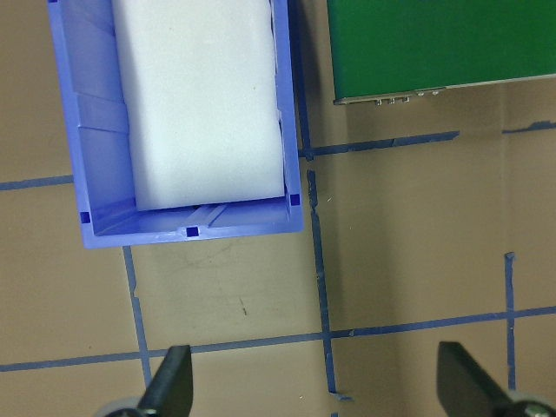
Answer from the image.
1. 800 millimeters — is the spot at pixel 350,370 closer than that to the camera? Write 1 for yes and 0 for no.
1
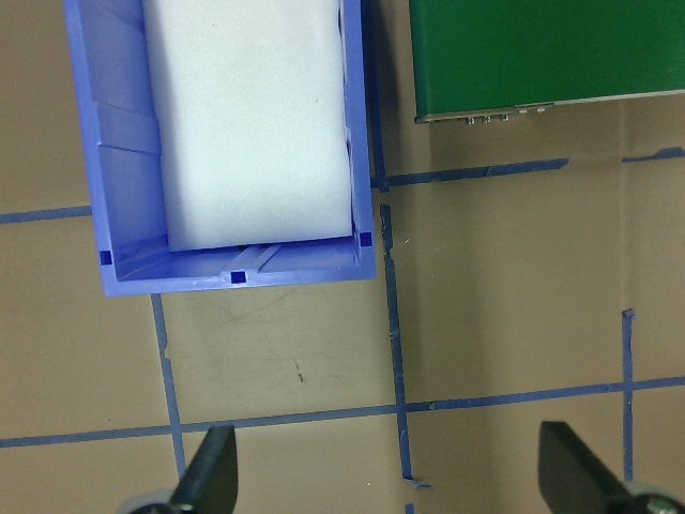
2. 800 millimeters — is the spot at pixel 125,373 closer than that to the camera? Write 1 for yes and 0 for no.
1
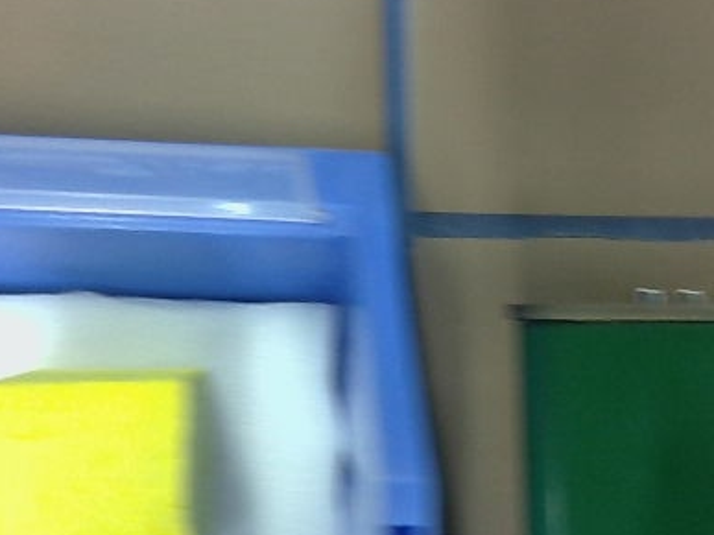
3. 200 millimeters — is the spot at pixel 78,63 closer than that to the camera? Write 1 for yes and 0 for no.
0
